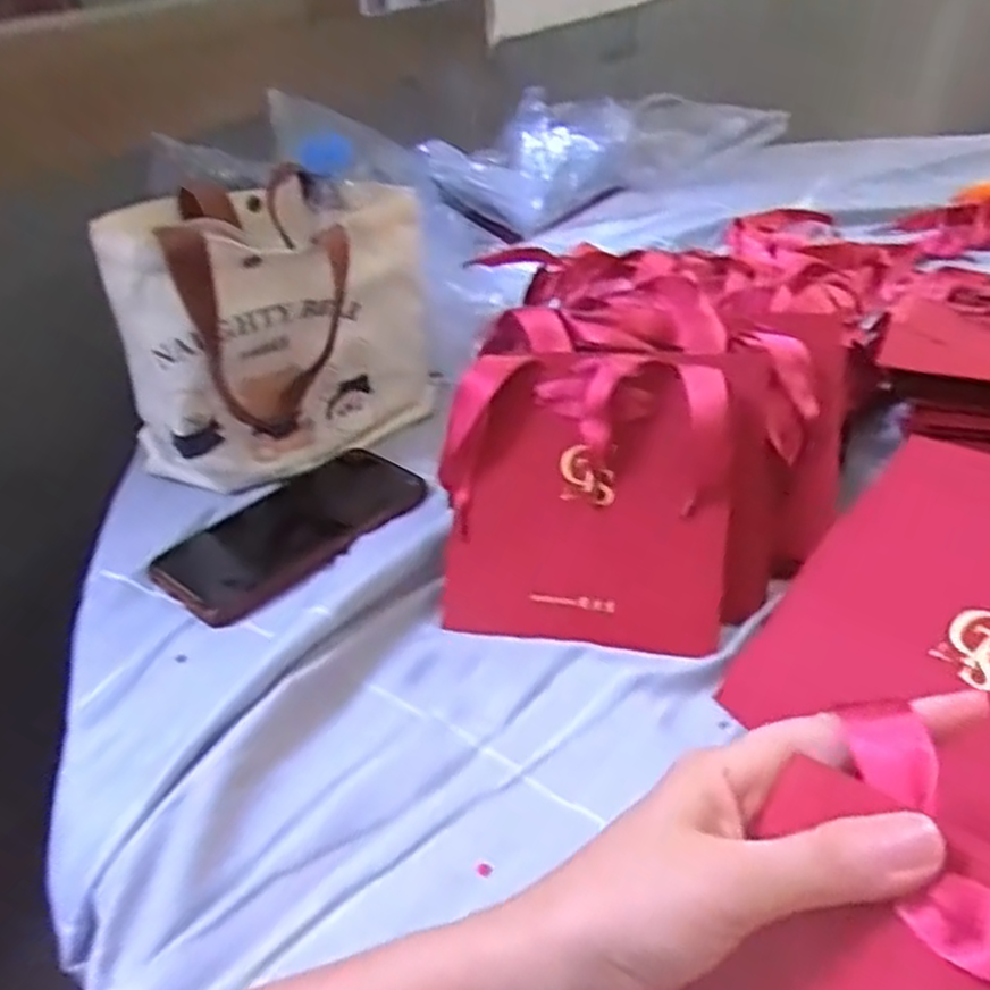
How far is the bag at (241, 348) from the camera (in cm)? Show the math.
Endpoints: (126, 363), (422, 290)
Real size ≈ 20.8 cm
Apparent size = √((422 - 126)² + (363 - 290)²) = 305 px
Focal length ≈ 890 px
Depth = focal length · real size / apparent size = 890 · 20.8 / 305 = 60.7 cm
